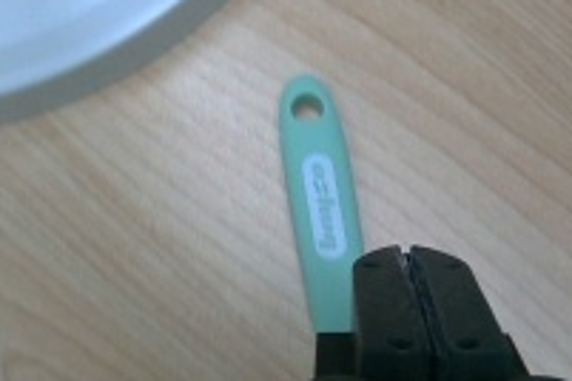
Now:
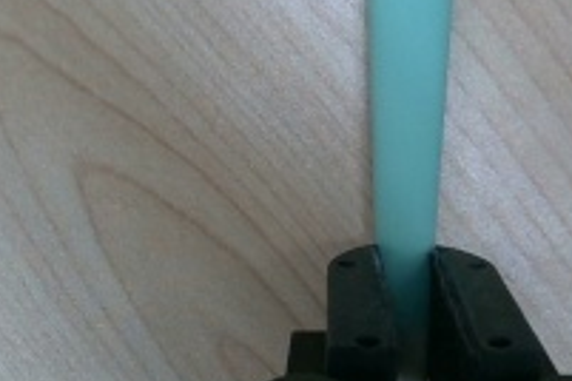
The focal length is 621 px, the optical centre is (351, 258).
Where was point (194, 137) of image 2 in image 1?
out of view
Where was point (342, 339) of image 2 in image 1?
on the gripper
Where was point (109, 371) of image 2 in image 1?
out of view
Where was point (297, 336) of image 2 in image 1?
on the gripper
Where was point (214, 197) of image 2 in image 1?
out of view
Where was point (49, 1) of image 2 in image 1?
[61, 329]
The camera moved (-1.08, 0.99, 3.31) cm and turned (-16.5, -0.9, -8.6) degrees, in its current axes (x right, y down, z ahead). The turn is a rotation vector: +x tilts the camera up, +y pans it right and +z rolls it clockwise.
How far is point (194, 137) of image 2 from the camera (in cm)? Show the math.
In image 1: out of view, so can't triangulate
Estimated depth ≈ 10.8 cm
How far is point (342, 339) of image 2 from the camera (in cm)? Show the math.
In image 1: it moves with the camera, so can't triangulate
Estimated depth ≈ 7.3 cm
